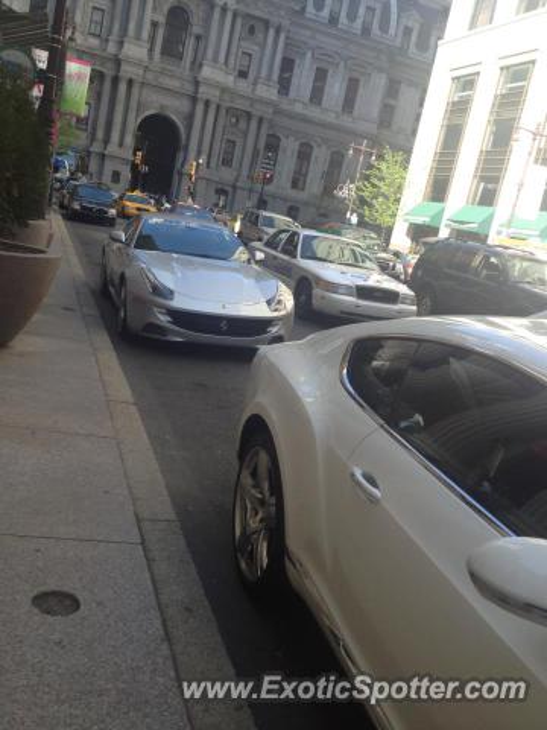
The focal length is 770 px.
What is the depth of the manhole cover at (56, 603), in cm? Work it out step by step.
Edge pixels: (31, 603), (80, 603)
Actual size ≈ 20.4 cm
Apparent size = 80 − 31 = 49 px
Depth = focal length × actual size / apparent size = 770 × 20.4 / 49 = 320.6 cm
